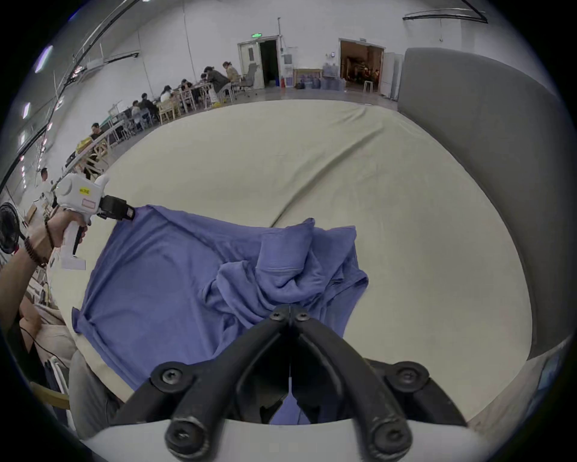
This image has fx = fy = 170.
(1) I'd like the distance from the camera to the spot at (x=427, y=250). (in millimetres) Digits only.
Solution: 227
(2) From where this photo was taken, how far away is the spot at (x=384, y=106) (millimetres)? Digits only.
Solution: 3061
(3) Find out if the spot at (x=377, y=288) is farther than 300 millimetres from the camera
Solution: Nope
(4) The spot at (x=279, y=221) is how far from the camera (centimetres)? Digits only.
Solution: 28
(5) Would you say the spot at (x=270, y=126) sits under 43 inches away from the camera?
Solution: Yep
